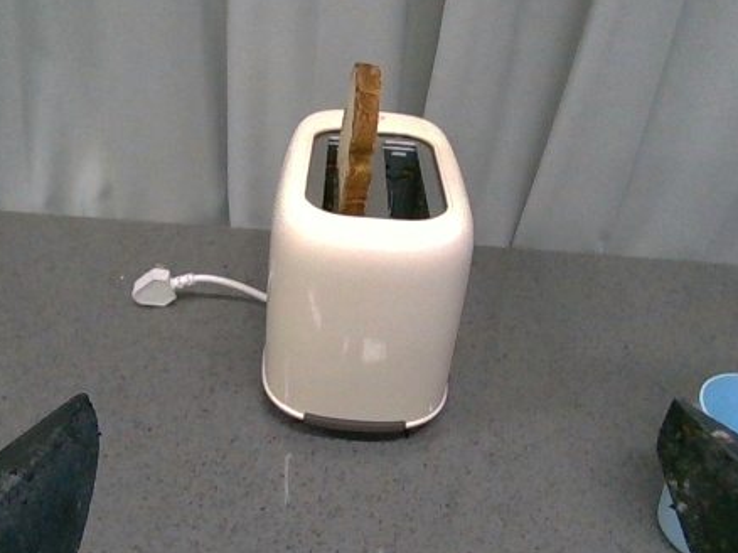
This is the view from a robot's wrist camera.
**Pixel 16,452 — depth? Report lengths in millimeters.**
around 79 mm

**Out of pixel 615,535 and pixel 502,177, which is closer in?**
pixel 615,535

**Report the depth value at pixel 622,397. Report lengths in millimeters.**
around 557 mm

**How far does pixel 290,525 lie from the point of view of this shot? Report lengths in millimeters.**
around 413 mm

